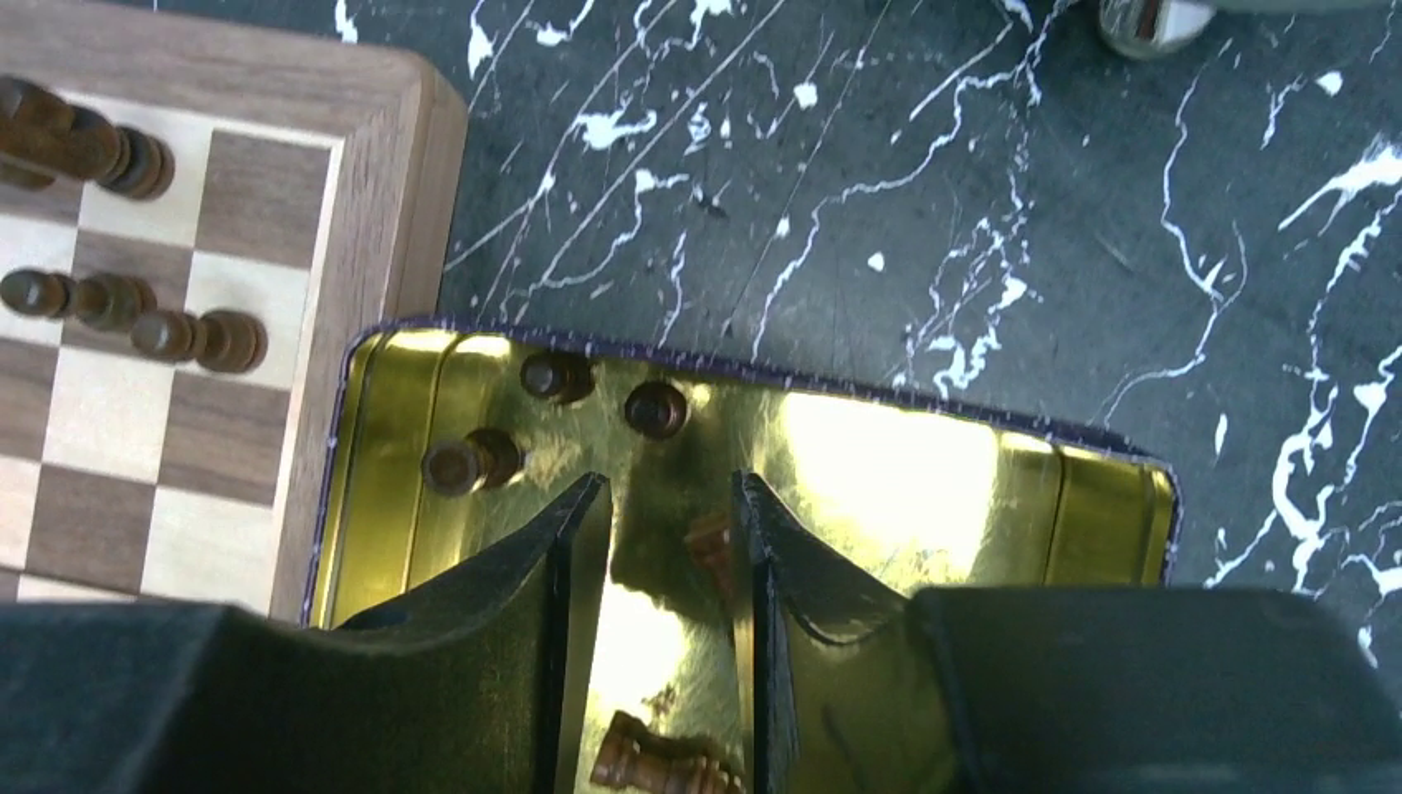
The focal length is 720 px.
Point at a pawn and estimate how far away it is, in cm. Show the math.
Location: (217, 339)
Endpoints: (133, 341), (265, 341)
Apparent span = 265 - 133 = 132 px
Real span ≈ 2.8 cm
Depth = focal length · real span / apparent span = 720 · 2.8 / 132 = 15.3 cm
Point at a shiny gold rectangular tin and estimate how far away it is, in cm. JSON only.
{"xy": [956, 500], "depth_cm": 18.9}
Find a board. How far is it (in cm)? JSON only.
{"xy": [162, 459], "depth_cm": 17.7}
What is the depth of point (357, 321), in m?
0.174
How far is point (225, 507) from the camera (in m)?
0.177
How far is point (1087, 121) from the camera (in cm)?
18.9
